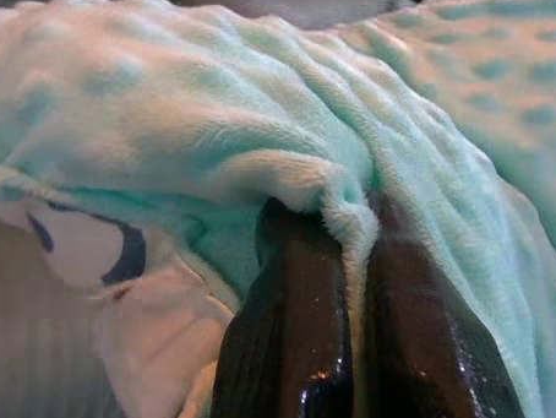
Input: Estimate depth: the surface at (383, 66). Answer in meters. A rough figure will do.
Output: 0.14 meters.
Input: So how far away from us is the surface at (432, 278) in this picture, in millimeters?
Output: About 69 millimeters.
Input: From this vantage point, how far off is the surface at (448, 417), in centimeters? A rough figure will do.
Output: Around 6 centimeters.
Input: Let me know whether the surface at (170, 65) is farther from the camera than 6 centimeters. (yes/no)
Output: yes
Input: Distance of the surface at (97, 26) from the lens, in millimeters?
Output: Somewhere near 114 millimeters.
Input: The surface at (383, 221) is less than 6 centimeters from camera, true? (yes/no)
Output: no
